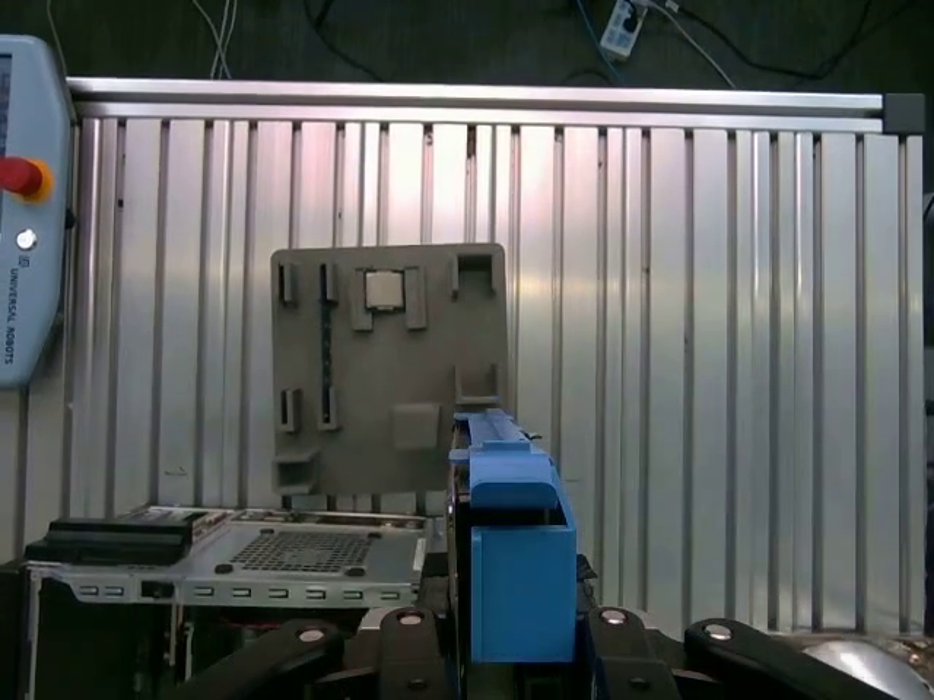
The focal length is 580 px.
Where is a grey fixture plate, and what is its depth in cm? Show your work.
Pixel: (391, 366)
Edges: (385, 247), (385, 495)
Apparent span = 495 - 247 = 248 px
Physical span ≈ 21.9 cm
Distance = focal length × physical span / apparent span = 580 × 21.9 / 248 = 51.2 cm
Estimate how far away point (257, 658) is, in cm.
9.8
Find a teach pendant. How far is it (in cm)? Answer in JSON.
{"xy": [22, 219], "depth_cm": 48.0}
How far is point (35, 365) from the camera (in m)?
0.49
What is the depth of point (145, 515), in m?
0.48
